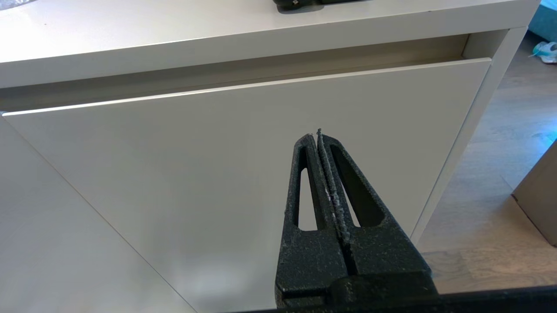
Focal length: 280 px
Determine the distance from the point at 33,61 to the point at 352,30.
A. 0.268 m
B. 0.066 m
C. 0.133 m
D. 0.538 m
A
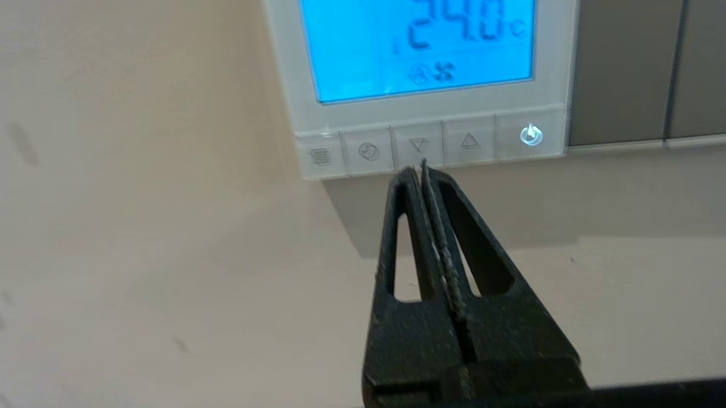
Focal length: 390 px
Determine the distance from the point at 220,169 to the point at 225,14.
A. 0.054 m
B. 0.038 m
A
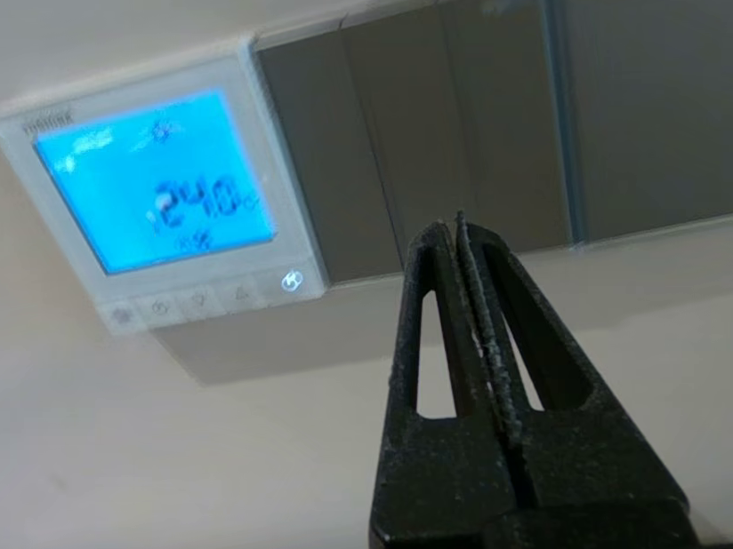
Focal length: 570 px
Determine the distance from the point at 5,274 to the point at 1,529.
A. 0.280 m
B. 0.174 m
B
